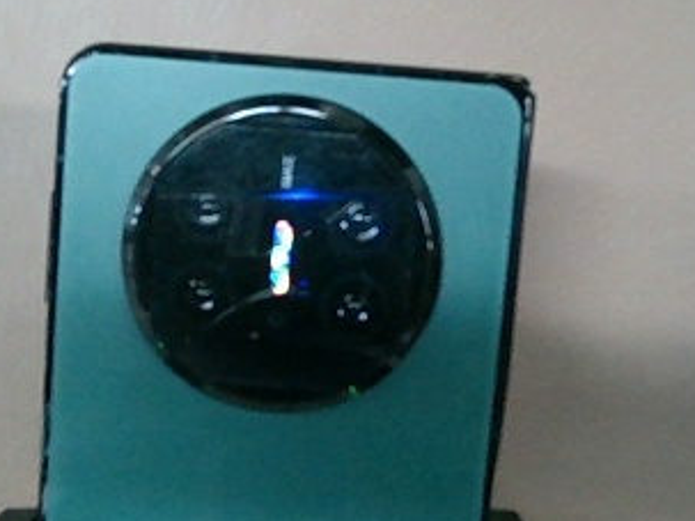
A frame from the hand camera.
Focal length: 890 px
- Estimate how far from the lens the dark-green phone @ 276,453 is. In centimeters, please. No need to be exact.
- About 14 cm from the camera.
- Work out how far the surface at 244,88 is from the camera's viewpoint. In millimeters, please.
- 136 mm, roughly.
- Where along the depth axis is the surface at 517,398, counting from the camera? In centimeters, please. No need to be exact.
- 20 cm.
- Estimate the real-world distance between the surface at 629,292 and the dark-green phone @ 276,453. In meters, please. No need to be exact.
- Around 0.09 m.
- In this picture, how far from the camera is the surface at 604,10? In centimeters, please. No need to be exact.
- Its depth is about 19 cm.
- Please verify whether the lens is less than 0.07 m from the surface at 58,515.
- no
